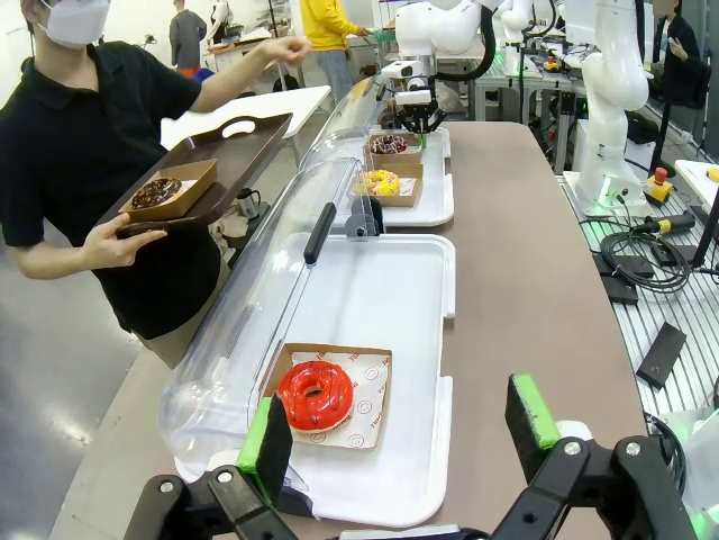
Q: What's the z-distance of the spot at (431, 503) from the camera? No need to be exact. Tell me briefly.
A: The spot at (431, 503) sits 14 in from the camera.
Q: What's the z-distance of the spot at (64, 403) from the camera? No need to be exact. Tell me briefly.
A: The spot at (64, 403) sits 61 in from the camera.
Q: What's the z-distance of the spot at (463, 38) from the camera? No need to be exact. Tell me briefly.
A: The spot at (463, 38) sits 29 in from the camera.
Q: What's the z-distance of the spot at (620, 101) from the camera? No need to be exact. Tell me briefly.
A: The spot at (620, 101) sits 30 in from the camera.
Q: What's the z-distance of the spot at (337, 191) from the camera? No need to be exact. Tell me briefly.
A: The spot at (337, 191) sits 20 in from the camera.
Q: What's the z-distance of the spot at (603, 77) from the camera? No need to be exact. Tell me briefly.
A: The spot at (603, 77) sits 30 in from the camera.
